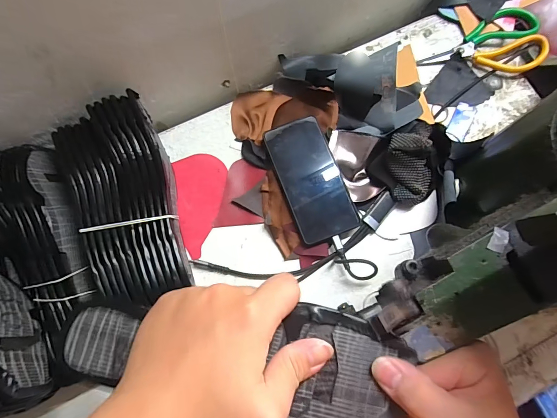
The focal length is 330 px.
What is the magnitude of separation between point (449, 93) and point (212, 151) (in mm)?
356

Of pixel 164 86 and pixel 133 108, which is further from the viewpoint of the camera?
pixel 164 86

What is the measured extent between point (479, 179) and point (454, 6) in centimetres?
31.9

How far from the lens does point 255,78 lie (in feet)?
1.674

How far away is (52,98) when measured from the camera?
377mm

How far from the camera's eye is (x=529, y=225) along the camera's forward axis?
0.161 m

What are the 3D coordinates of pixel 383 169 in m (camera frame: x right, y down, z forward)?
(0.137, -0.051, 0.428)

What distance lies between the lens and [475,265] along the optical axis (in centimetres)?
23.5

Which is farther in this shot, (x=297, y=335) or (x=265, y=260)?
(x=265, y=260)

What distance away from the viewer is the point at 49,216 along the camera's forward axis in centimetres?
35.4

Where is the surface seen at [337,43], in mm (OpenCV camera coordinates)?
(96, -263, 528)

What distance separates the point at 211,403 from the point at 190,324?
0.148 feet

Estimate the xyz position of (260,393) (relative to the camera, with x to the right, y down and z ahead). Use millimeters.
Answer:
(-9, 98, 173)

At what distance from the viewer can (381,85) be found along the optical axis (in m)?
0.425

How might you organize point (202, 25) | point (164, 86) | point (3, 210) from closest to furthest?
point (3, 210) < point (202, 25) < point (164, 86)

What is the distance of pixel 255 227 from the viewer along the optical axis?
17.01 inches

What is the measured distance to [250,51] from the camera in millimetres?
456

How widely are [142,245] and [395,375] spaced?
28.6 centimetres

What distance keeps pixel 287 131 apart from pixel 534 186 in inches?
10.94

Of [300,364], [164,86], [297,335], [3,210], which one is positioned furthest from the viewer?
[164,86]

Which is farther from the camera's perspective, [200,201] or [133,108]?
[200,201]

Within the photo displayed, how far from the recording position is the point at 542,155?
0.878ft

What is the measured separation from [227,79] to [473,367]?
44.9cm
